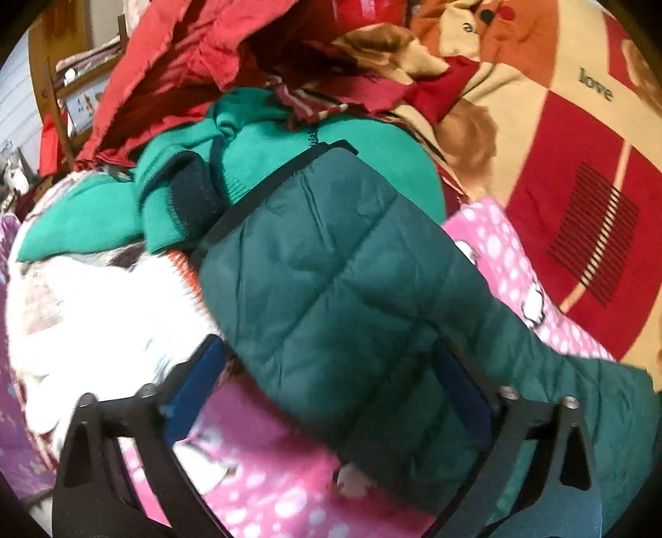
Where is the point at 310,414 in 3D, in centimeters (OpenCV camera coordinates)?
(-0.8, 6.4, 10.1)

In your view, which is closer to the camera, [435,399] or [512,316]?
[435,399]

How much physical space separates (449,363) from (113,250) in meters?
0.199

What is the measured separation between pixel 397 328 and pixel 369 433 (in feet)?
0.174

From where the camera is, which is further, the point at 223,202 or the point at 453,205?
the point at 453,205

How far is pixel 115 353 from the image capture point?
0.319 ft

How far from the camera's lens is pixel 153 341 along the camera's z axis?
10.4 cm

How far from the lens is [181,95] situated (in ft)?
0.434

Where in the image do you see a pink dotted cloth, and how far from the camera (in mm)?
[265, 476], 103 mm

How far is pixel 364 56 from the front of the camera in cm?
20.1

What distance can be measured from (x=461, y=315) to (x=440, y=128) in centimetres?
24.8

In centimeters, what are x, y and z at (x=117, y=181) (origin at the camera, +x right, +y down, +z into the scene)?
(-15.6, -6.7, 13.2)

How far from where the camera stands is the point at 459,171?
0.258 m

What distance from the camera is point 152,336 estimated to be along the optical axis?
10.5cm

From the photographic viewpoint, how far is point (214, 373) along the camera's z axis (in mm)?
98

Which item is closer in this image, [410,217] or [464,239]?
[410,217]

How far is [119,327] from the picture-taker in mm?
102

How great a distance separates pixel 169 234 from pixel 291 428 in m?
0.120
